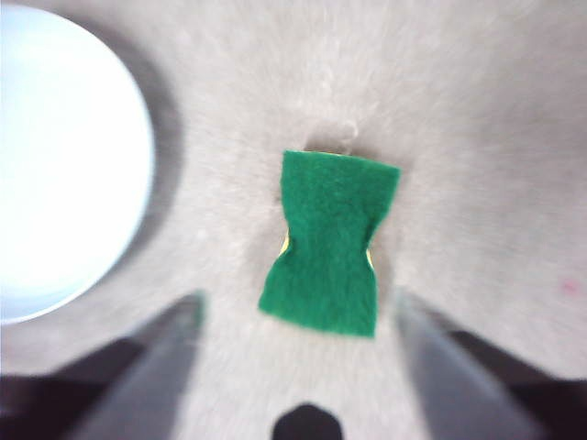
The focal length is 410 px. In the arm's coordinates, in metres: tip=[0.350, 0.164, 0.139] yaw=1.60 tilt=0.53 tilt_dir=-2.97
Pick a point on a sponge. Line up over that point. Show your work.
Sponge: pixel (298, 307)
Spot straight below the gripper: (313, 292)
Gap right in the image ≈ -0.009 m
Gap up in the image ≈ -0.009 m
Image right, in the arm's axes = (cos(yaw), sin(yaw)) = (cos(1.60), sin(1.60)) = (-0.029, 1.000)
Image up, in the arm's axes = (-sin(yaw), cos(yaw)) = (-1.000, -0.029)
Move = gap right * image right + gap up * image up = -0.009 * (-0.029, 1.000) + (-0.009) * (-1.000, -0.029) = (0.009, -0.009) m
Target = tip + move = (0.350, 0.164) + (0.009, -0.009) = (0.359, 0.155) m
Length of the move = sqrt(0.009^2 + (-0.009)^2) = 0.013 m
Lined up before the move (within 0.02 m)? 0.013 < 0.02, so yes
